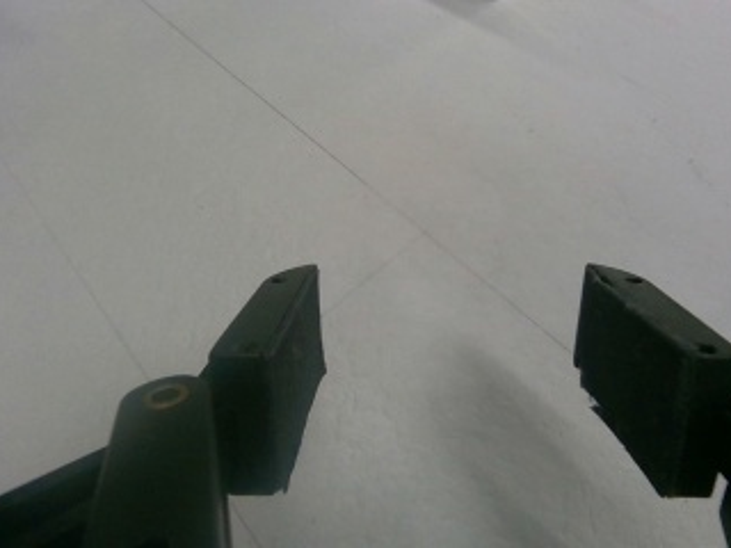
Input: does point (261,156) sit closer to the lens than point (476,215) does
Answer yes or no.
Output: No
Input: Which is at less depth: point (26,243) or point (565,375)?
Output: Point (565,375)
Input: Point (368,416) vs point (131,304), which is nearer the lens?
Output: Point (368,416)
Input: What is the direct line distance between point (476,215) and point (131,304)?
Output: About 0.12 m
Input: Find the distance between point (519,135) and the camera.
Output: About 0.18 m
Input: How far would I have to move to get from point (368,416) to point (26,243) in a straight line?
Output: About 0.14 m
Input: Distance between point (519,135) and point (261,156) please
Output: About 0.10 m
